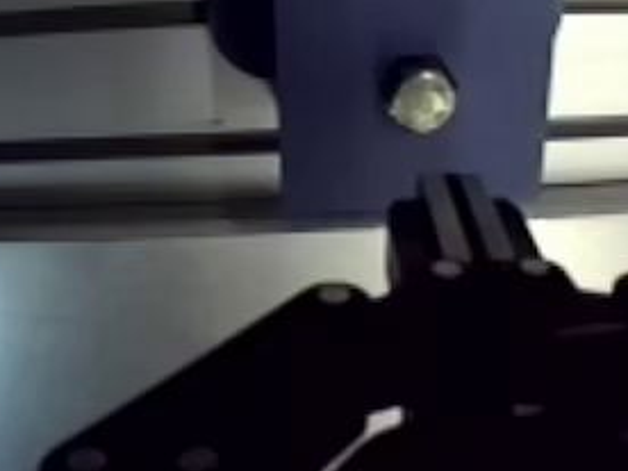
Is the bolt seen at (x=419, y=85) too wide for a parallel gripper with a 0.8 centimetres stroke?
yep

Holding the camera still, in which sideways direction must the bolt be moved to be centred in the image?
left

